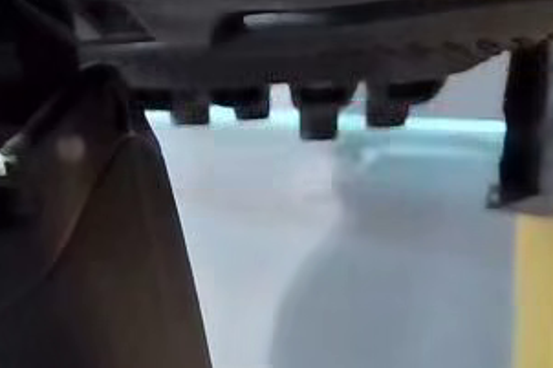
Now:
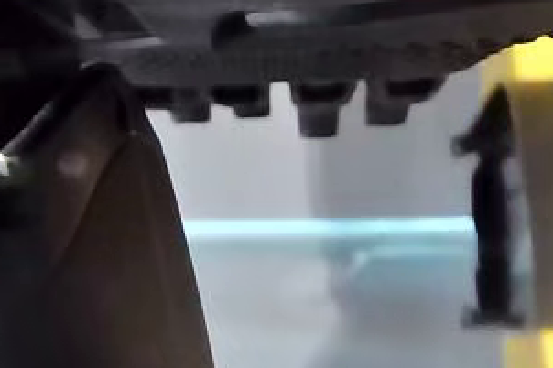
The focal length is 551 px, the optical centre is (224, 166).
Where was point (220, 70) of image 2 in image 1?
on the gripper
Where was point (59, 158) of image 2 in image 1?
on the gripper
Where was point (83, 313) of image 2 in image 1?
on the gripper
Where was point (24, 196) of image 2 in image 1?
on the gripper
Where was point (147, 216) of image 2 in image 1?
on the gripper
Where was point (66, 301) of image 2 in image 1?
on the gripper
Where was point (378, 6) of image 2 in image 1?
on the gripper
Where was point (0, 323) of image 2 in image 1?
on the gripper
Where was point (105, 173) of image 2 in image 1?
on the gripper
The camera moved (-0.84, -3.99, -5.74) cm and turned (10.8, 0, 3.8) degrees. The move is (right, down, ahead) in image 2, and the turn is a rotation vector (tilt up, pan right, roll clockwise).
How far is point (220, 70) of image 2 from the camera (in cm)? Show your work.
Same point in image 1: it moves with the camera, so can't triangulate
Depth by eye: about 8.2 cm
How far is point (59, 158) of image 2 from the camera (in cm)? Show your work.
Same point in image 1: it moves with the camera, so can't triangulate
Depth by eye: about 6.1 cm
